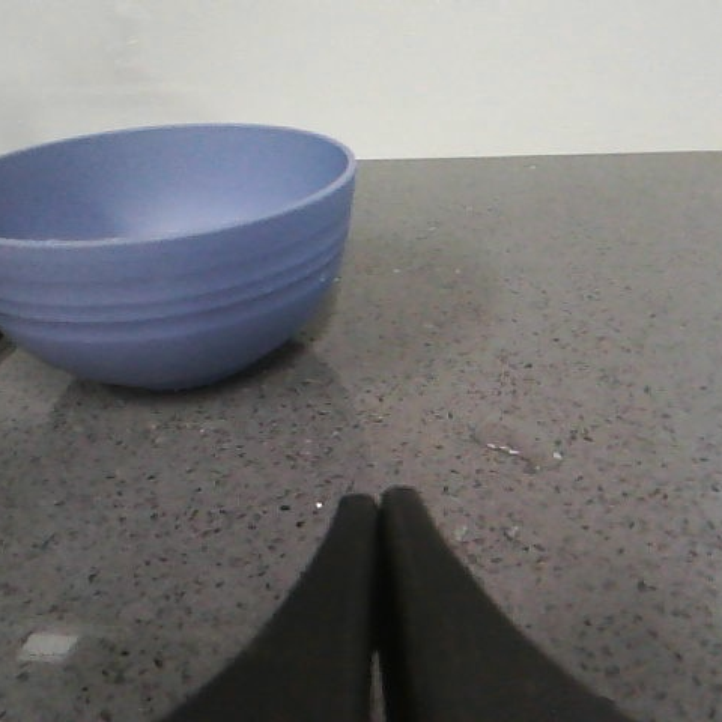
- Does the end effector need a leftward or rightward shift to align with the bowl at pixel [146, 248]? Answer in a sentence.
- The side of the gripper that the bowl is on is the left.
- how far do the fingers have to go forward to get to the bowl
Answer in a sentence.
- The bowl lies ahead of the gripper tips, along the gripper axis, by 10.8 cm.
- From the hand camera, give the bowl's vertical offset from the gripper centerline. Answer in a sentence.
- In the end effector frame, the vertical misalignment between the approach axis and the bowl is 2.3 cm up.
